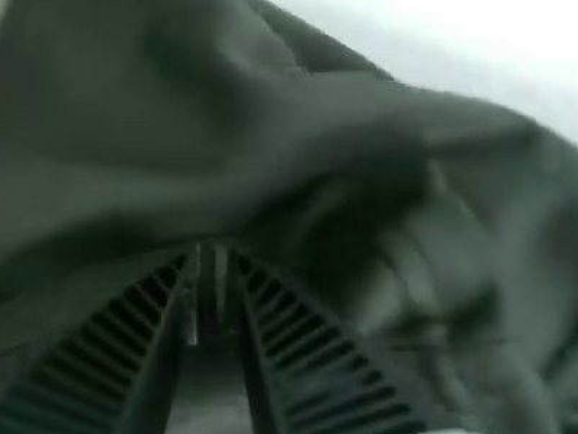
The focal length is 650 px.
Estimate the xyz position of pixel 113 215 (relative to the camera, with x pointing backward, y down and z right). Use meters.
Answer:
(-0.148, 0.000, -0.041)

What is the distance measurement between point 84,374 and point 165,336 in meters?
0.017

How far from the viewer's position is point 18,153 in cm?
14.9

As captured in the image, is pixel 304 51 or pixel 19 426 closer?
pixel 19 426

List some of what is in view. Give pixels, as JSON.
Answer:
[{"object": "dark shirt", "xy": [206, 116]}]

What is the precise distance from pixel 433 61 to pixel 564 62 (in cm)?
3.1

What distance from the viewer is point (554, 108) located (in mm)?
160

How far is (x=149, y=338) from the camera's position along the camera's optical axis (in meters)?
0.104

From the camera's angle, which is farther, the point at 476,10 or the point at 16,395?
the point at 476,10

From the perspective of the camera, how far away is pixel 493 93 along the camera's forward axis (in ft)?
0.517

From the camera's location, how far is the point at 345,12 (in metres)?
0.149

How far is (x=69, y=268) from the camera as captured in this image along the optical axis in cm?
15.1

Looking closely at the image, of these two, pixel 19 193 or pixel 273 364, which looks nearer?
pixel 273 364

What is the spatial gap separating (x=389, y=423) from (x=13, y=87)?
4.48 inches

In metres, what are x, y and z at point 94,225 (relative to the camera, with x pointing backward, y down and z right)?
(-0.149, 0.002, -0.045)

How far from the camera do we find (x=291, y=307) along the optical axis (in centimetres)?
11.0

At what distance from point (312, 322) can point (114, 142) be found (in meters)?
0.068

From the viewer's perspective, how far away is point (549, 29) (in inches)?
6.06
